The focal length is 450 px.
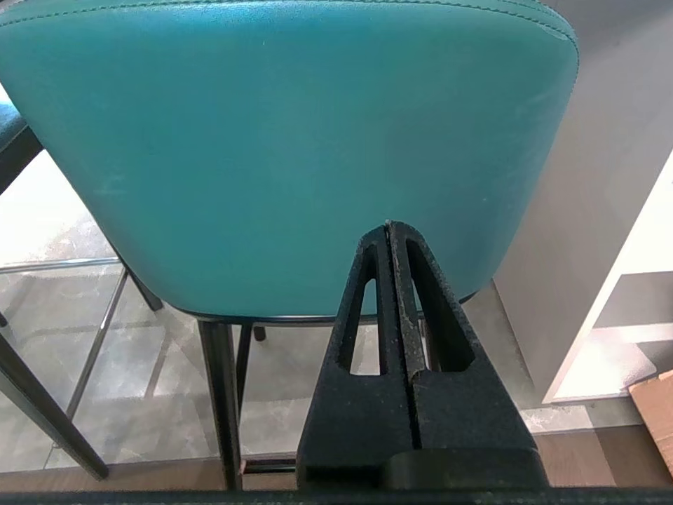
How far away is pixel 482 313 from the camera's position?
113.1cm

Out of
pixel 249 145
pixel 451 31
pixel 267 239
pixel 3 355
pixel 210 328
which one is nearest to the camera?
pixel 451 31

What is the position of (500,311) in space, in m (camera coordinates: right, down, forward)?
(0.414, 0.149, 1.128)

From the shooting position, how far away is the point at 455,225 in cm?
33.9

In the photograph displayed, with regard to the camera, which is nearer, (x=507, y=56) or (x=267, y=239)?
(x=507, y=56)

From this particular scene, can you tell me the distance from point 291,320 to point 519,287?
2.117ft

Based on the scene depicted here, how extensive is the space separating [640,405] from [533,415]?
0.205m

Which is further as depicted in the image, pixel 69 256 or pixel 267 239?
pixel 69 256

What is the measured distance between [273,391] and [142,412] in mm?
279

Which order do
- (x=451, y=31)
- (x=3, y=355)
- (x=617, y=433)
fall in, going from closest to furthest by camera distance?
(x=451, y=31) < (x=3, y=355) < (x=617, y=433)

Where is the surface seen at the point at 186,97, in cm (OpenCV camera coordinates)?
(-7.9, -8.2, 24.3)

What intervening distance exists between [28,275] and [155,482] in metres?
0.778

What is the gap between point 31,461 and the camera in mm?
921

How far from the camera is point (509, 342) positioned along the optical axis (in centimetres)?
106.2

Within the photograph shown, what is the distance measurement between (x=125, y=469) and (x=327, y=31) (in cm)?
95.9

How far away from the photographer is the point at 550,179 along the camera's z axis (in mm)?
759

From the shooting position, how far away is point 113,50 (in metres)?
0.225

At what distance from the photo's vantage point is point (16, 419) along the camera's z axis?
38.87 inches

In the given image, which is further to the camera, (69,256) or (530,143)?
(69,256)

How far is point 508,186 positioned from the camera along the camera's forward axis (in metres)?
0.321

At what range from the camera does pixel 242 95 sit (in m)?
0.241

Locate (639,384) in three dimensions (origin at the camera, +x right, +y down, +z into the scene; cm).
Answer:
(55.9, 24.2, 81.0)

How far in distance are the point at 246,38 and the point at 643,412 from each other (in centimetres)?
89.5
